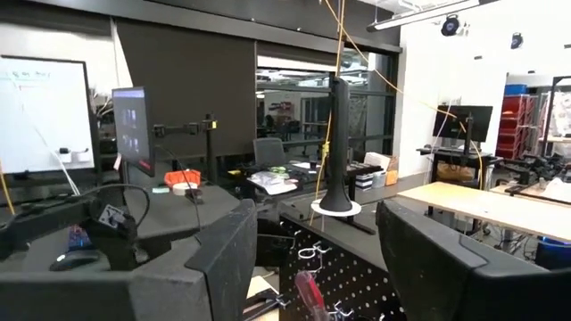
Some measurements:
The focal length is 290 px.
Q1. Range to the spot at (531, 70) in metres? Round it.
A1. 4.9 m.

Q2. Which is the more distant of the spot at (241, 211) and the spot at (75, 253)?
A2. The spot at (75, 253).

Q3. how far behind the spot at (457, 275), depth-wise, is the spot at (556, 48) in metres? Round it.
A3. 4.5 m.

Q4. From where this photo was taken, how far away is the spot at (65, 168) in metres? Round it.
A4. 2.3 m.

